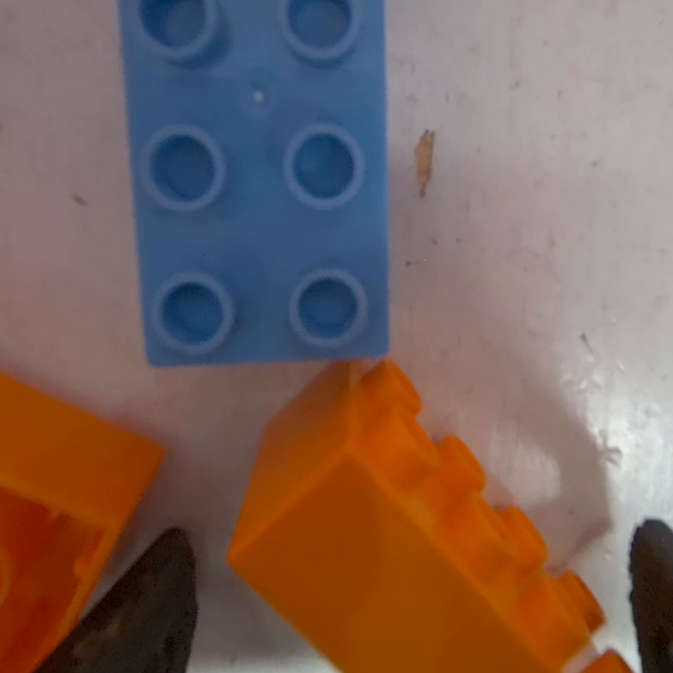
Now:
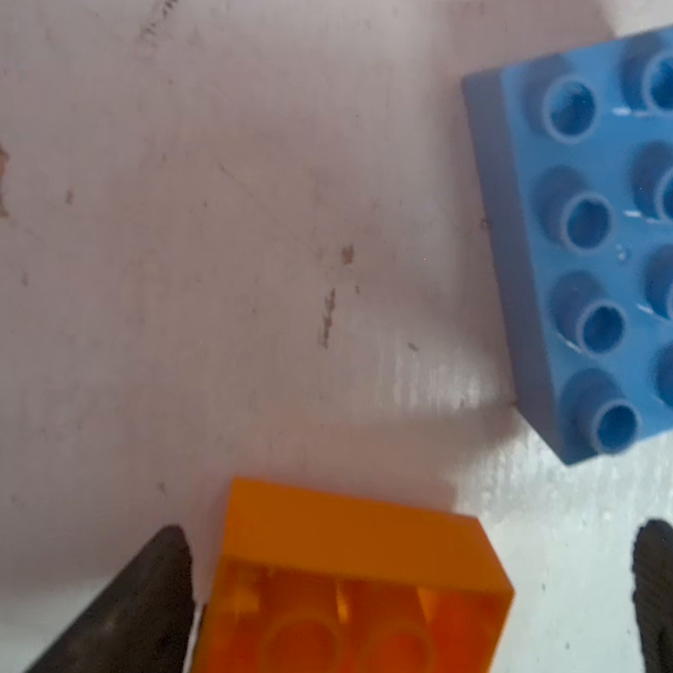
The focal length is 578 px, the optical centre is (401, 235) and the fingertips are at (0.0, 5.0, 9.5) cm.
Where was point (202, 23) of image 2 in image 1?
out of view
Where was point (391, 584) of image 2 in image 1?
out of view
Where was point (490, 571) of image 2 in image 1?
[110, 497]
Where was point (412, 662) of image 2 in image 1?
out of view
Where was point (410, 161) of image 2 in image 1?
out of view
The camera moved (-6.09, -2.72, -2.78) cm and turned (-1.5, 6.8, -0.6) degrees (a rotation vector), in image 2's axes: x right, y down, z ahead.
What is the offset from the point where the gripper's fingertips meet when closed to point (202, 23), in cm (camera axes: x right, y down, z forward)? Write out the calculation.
Same point in image 1: out of view, so can't triangulate
Estimated depth ≈ 9.2 cm
Right of the camera ≈ -3.2 cm
Down from the camera ≈ -3.2 cm
Offset = (right, down, depth) − fingertips = (-3.2, -3.2, 9.2) − (0.0, 5.0, 9.5) = (-3.2, -8.2, -0.3) cm
Would closing now pinch that exact spot? no
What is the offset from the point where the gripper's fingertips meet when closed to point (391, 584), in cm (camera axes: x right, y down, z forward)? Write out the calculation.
Same point in image 1: out of view, so can't triangulate
Estimated depth ≈ 9.2 cm
Right of the camera ≈ -0.2 cm
Down from the camera ≈ 5.2 cm
Offset = (right, down, depth) − fingertips = (-0.2, 5.2, 9.2) − (0.0, 5.0, 9.5) = (-0.2, 0.2, -0.3) cm
Would closing now pinch that exact spot? yes
